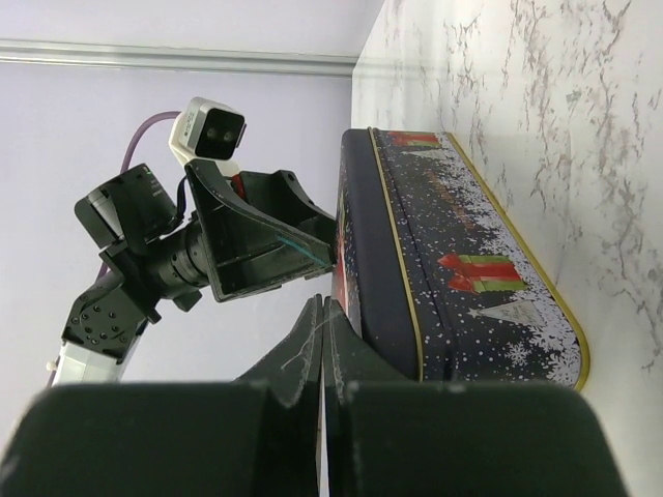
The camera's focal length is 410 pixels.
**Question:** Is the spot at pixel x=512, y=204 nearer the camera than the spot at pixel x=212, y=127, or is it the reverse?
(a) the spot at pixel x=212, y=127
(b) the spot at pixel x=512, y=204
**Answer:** (b)

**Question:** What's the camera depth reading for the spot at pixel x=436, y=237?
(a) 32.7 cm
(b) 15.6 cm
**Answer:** (b)

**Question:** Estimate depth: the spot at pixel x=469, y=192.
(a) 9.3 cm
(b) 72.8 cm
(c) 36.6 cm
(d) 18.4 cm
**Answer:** (d)

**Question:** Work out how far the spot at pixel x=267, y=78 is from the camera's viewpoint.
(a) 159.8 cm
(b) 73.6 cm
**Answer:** (b)

